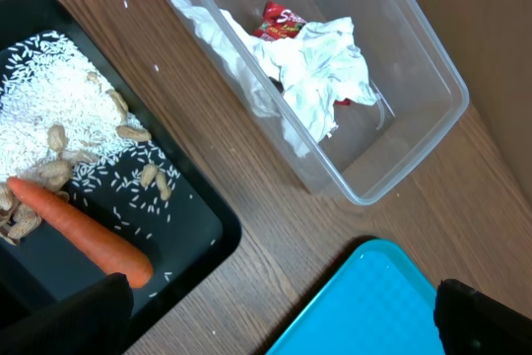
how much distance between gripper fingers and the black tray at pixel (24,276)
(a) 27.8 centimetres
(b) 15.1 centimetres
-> a
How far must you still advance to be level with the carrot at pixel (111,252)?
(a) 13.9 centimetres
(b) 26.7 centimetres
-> a
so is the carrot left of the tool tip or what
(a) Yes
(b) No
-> a
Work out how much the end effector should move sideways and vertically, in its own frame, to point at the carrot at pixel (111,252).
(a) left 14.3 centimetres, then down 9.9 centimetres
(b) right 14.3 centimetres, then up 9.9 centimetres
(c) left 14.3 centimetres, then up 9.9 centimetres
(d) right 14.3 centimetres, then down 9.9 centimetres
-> a
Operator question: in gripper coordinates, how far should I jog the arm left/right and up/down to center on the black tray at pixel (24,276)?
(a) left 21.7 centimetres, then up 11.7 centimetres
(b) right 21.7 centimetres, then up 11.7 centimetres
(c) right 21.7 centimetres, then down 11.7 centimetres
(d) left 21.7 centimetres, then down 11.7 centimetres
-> d
